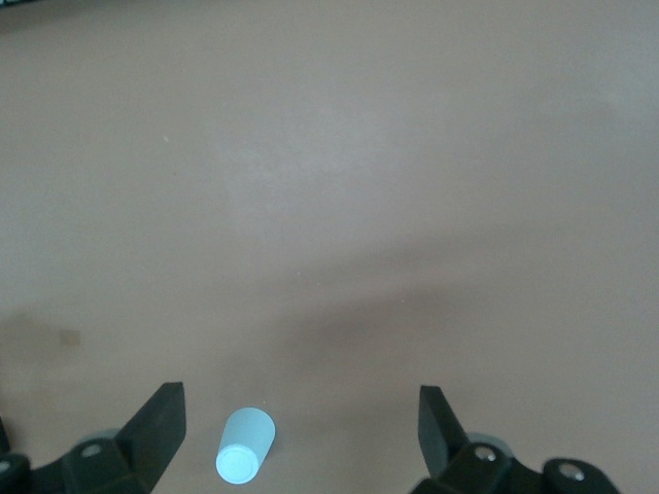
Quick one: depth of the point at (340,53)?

21.1 in.

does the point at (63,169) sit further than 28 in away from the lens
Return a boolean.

False

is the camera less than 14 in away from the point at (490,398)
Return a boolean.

False

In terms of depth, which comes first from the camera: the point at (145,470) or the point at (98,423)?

The point at (145,470).

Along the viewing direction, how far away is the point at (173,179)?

21.9 in.

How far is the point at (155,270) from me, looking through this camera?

22.5 in.

